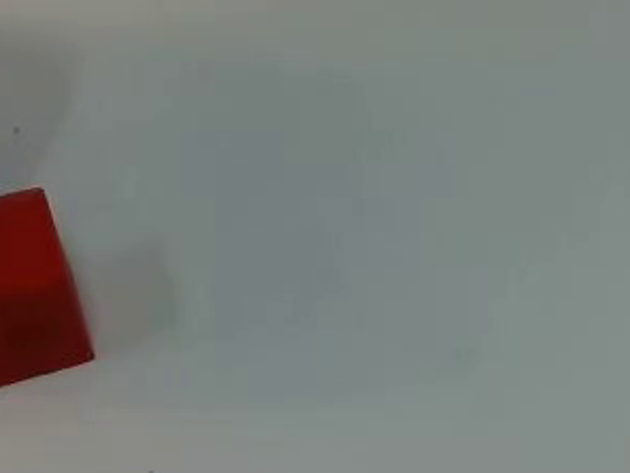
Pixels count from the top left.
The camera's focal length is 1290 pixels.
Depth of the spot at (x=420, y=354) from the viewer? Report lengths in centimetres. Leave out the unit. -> 49.2
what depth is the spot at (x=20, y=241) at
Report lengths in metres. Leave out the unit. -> 0.481
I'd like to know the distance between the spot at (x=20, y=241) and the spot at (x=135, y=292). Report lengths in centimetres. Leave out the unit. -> 6.0
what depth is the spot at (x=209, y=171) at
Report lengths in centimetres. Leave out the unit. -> 57.2
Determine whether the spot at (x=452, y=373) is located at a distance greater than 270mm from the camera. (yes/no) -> yes
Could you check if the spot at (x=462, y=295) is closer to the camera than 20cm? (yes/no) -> no
